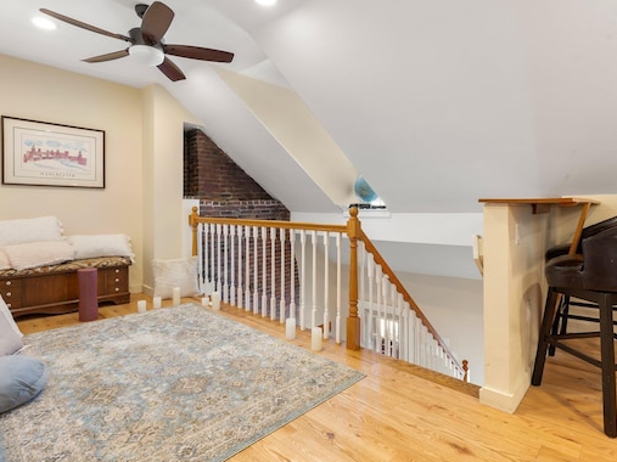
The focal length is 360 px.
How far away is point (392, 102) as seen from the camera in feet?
9.88

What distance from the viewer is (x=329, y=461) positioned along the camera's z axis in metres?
1.58

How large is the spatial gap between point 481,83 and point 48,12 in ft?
9.51

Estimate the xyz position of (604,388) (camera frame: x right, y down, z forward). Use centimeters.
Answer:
(144, 77, 168)

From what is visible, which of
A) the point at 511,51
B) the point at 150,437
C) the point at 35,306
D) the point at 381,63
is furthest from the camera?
the point at 35,306

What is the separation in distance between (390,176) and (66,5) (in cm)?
317

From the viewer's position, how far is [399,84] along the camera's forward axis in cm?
283

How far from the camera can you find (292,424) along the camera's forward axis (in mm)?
1844

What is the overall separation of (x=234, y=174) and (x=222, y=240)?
989mm

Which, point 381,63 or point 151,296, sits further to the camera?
point 151,296

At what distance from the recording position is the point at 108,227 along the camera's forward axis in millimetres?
4513

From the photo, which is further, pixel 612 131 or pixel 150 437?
pixel 612 131

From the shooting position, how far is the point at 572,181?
2876 mm

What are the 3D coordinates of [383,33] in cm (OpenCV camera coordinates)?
(55, -143, 252)

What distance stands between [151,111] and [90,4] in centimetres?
176

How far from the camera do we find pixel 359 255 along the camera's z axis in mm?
3311

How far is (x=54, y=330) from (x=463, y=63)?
13.1 feet

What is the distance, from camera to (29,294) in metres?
3.57

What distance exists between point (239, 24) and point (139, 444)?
9.78ft

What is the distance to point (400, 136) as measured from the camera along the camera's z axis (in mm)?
3291

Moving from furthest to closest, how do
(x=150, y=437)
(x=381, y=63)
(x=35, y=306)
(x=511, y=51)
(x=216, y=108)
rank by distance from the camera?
(x=216, y=108), (x=35, y=306), (x=381, y=63), (x=511, y=51), (x=150, y=437)

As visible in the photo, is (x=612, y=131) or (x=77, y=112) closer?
(x=612, y=131)

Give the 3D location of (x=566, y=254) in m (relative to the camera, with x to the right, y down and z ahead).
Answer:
(1.70, 0.15, 2.27)
